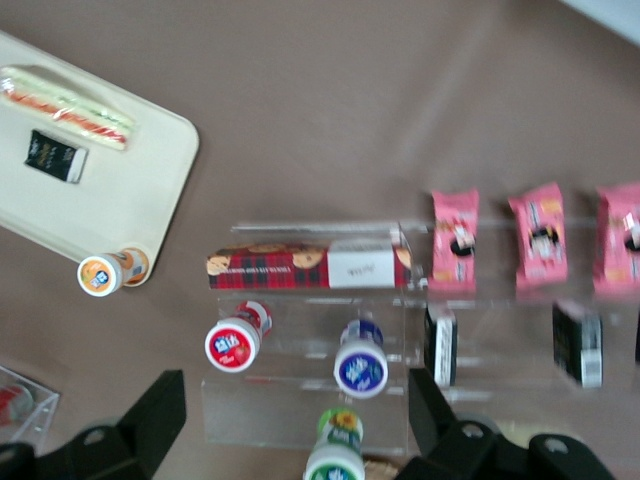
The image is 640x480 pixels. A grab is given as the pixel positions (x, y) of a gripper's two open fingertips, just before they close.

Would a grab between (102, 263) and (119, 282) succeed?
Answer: No

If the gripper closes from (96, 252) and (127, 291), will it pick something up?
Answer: Yes

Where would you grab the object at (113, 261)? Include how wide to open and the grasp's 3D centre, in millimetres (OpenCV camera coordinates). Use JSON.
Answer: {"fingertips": [[102, 246], [122, 296]], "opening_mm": 75, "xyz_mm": [-296, 43, 533]}

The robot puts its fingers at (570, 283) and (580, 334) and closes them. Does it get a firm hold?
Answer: No

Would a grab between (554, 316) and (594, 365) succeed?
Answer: No

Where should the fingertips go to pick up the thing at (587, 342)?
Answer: [[540, 340], [609, 342]]

